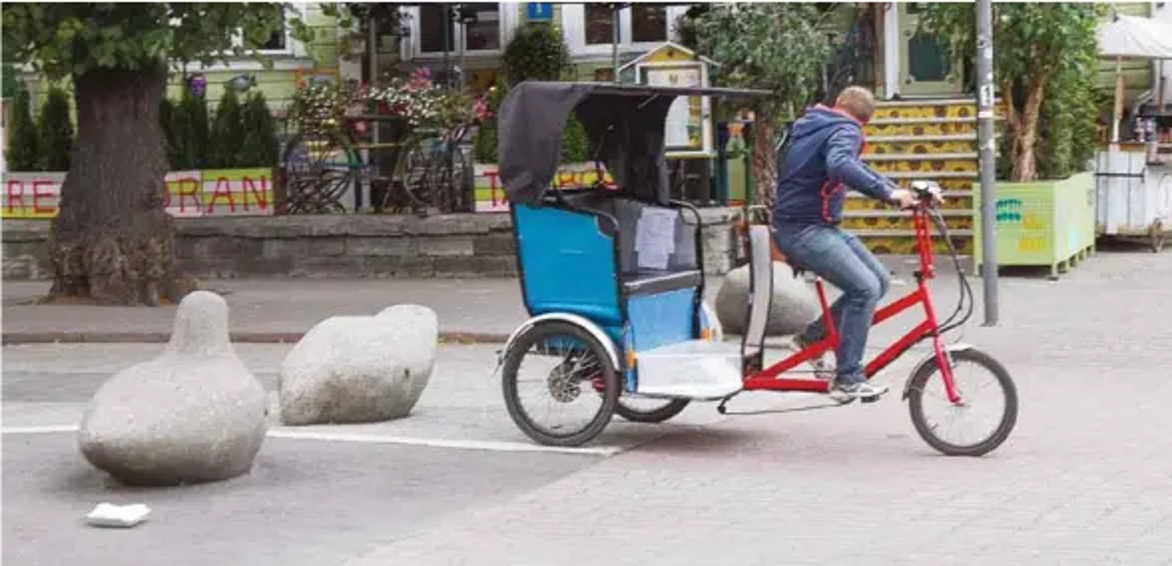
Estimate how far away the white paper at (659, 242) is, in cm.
1016.4
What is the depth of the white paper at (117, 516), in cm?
803.1
